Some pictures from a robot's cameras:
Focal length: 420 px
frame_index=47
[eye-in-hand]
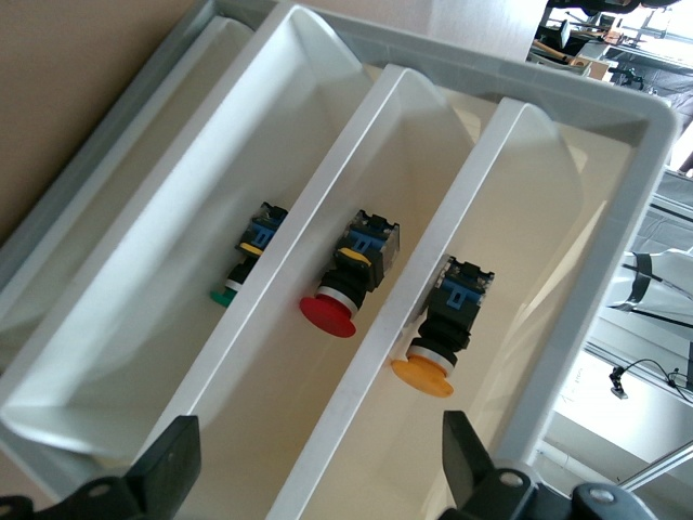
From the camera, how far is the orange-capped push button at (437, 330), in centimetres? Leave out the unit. 25.0
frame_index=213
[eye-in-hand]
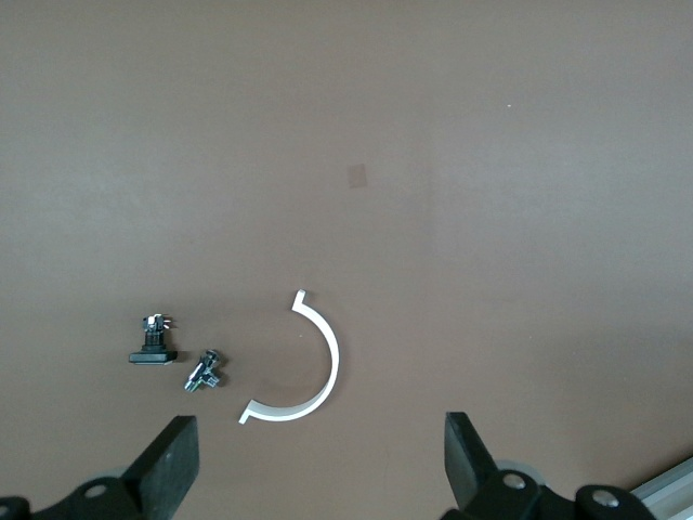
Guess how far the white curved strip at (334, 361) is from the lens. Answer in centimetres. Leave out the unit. 55.6
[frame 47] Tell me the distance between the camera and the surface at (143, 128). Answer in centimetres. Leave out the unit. 25.5
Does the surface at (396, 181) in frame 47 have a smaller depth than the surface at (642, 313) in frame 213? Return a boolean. True
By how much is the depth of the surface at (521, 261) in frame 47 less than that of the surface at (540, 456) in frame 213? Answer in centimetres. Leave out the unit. 19.0
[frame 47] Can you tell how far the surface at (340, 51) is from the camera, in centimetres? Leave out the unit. 23.6
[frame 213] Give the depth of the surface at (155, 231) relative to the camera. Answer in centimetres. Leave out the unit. 55.4
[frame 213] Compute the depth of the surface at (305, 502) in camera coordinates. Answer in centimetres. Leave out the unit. 58.1
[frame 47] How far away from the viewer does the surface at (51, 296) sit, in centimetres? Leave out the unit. 23.9
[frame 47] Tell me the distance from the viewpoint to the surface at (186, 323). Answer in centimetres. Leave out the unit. 27.9
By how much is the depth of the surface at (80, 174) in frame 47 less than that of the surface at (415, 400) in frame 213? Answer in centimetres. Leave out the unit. 31.8
